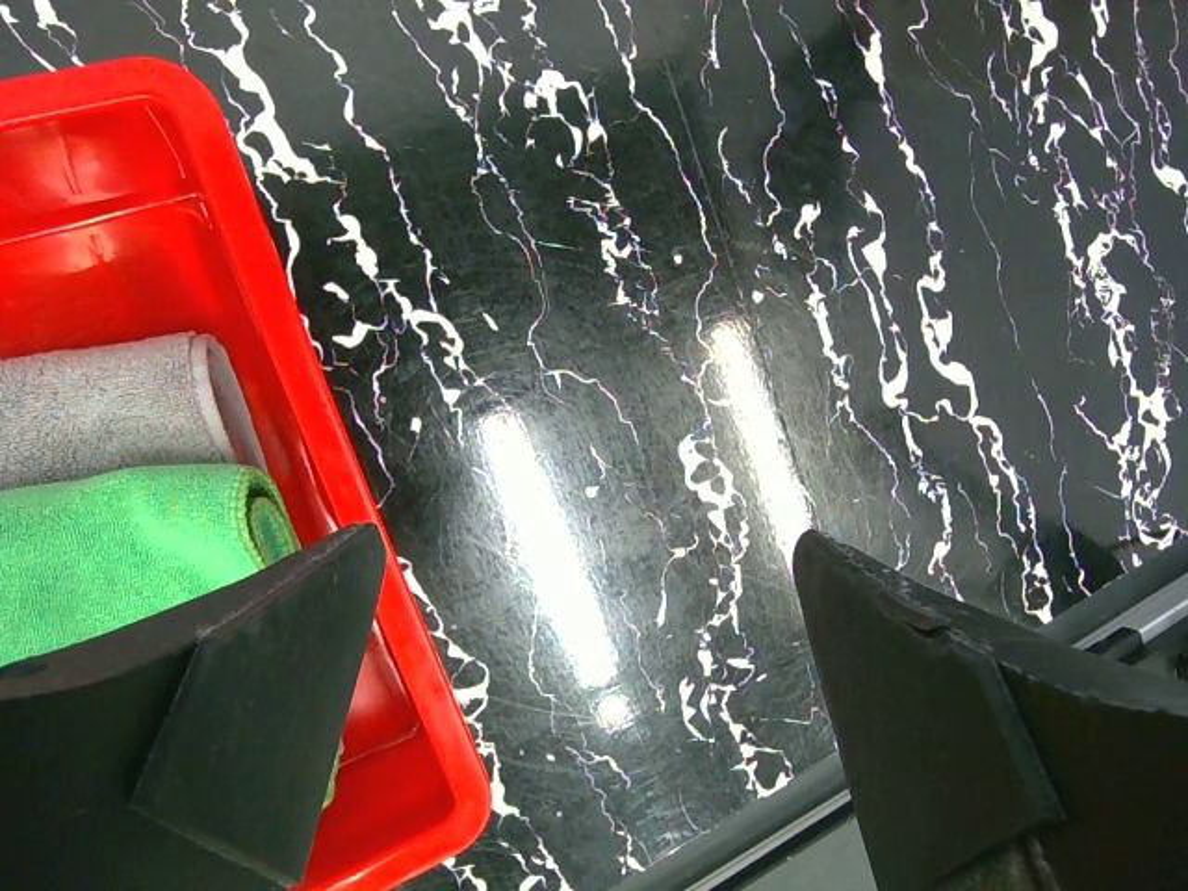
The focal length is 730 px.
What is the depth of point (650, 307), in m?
0.365
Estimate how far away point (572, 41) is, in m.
0.348
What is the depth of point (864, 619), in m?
0.111
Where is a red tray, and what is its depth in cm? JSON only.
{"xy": [134, 236], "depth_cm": 29.1}
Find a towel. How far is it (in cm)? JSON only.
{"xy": [151, 403], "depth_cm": 26.3}
